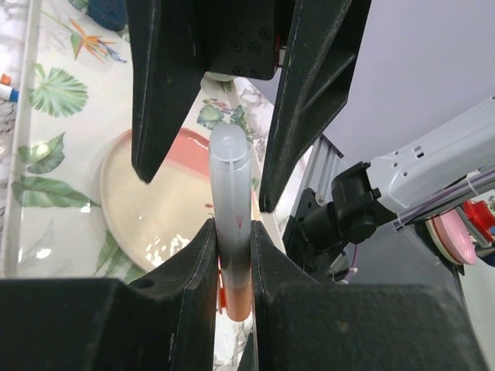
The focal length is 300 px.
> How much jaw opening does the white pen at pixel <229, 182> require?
1.3 centimeters
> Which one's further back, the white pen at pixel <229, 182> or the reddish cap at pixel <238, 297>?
the reddish cap
